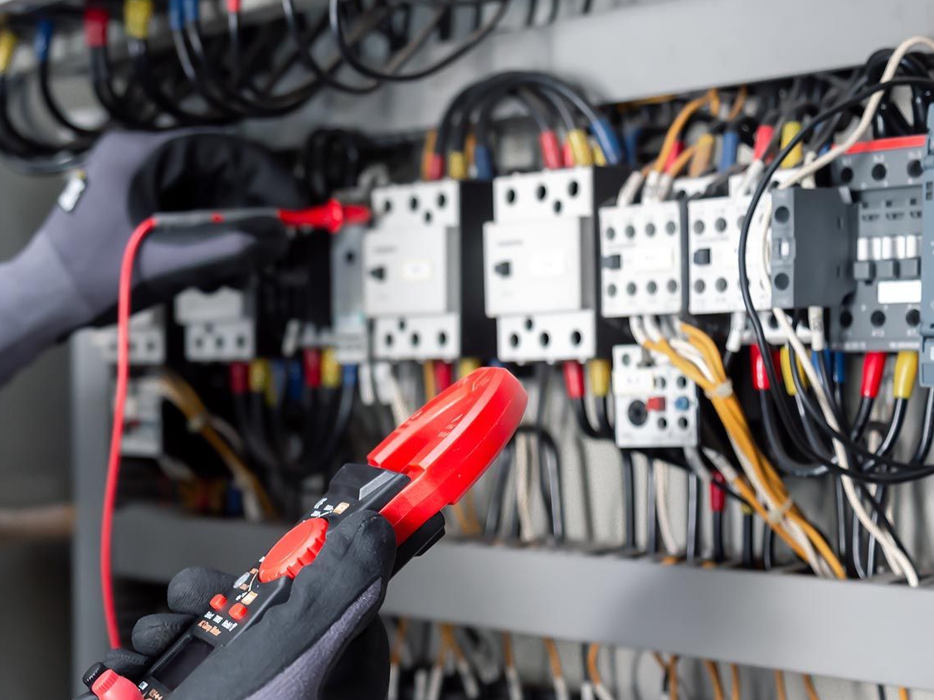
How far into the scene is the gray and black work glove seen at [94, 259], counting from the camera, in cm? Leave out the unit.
87.4

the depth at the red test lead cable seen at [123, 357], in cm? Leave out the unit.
84.7

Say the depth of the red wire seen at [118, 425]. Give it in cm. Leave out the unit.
86.6

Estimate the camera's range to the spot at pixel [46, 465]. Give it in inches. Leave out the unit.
44.4

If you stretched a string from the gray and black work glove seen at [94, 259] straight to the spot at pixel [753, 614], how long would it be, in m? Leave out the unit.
0.318

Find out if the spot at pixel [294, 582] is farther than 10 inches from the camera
yes

